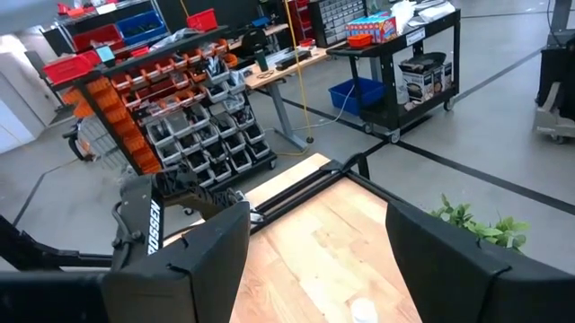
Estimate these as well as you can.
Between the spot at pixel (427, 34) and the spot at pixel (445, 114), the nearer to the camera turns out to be the spot at pixel (427, 34).
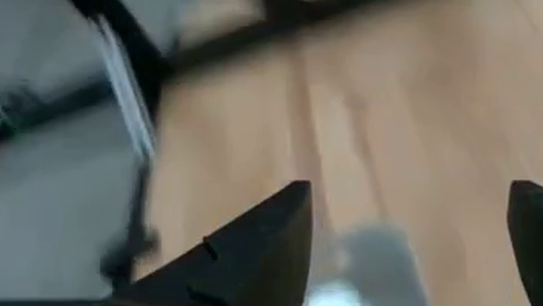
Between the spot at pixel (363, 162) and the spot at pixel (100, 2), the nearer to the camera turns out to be the spot at pixel (363, 162).
